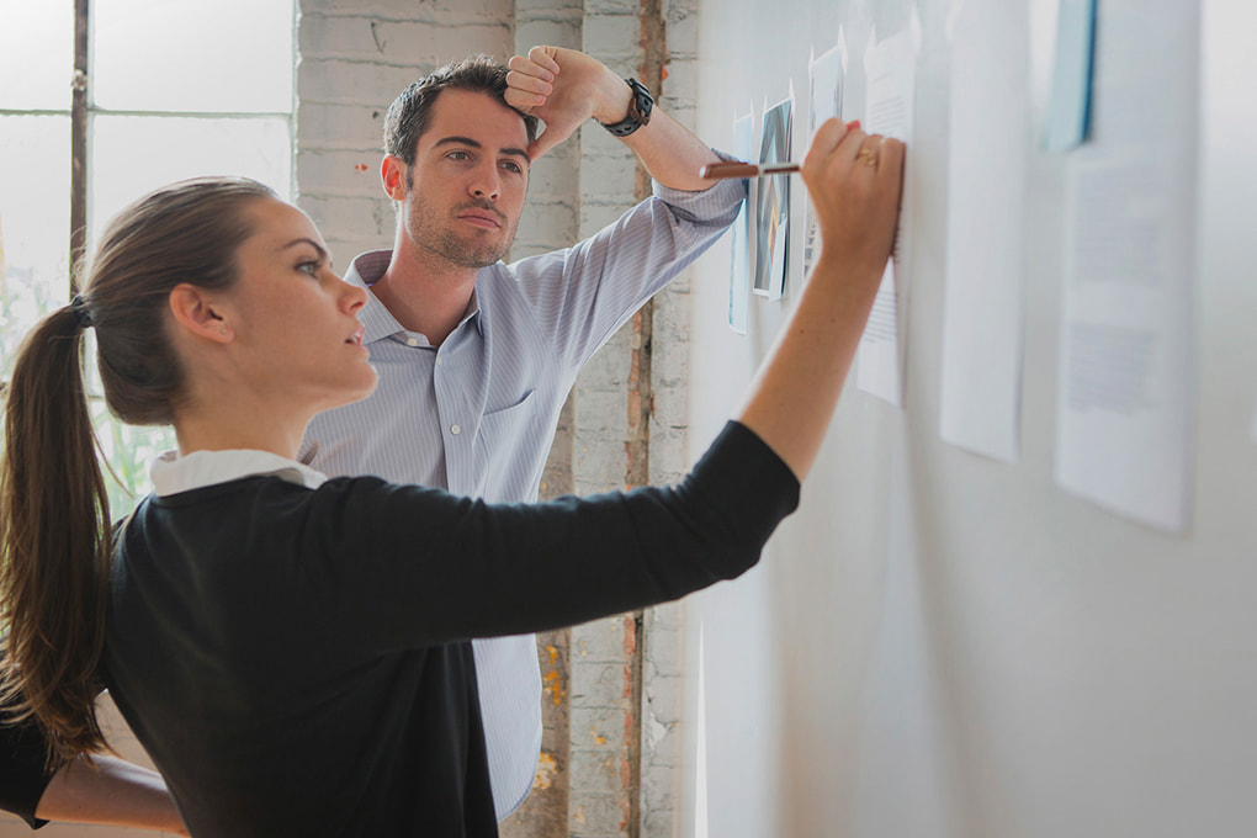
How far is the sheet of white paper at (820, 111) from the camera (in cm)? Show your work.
Edges: (813, 54), (807, 276)
Physical size ≈ 24.1 cm
Size in pixels = √((813 − 807)² + (276 − 54)²) = 222 px
Focal length ≈ 950 px
Depth = focal length × physical size ÷ size in pixels = 950 × 24.1 ÷ 222 = 103.1 cm
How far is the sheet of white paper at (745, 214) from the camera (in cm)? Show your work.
Edges: (745, 114), (738, 333)
Physical size ≈ 35.2 cm
Size in pixels = √((745 − 738)² + (333 − 114)²) = 219 px
Depth = focal length × physical size ÷ size in pixels = 950 × 35.2 ÷ 219 = 152.7 cm
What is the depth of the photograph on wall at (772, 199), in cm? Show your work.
Edges: (775, 104), (769, 300)
Physical size ≈ 25.9 cm
Size in pixels = √((775 − 769)² + (300 − 104)²) = 196 px
Depth = focal length × physical size ÷ size in pixels = 950 × 25.9 ÷ 196 = 125.5 cm
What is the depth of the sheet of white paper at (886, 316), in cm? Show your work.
Edges: (893, 33), (876, 397)
Physical size ≈ 31.0 cm
Size in pixels = √((893 − 876)² + (397 − 33)²) = 364 px
Depth = focal length × physical size ÷ size in pixels = 950 × 31.0 ÷ 364 = 80.9 cm
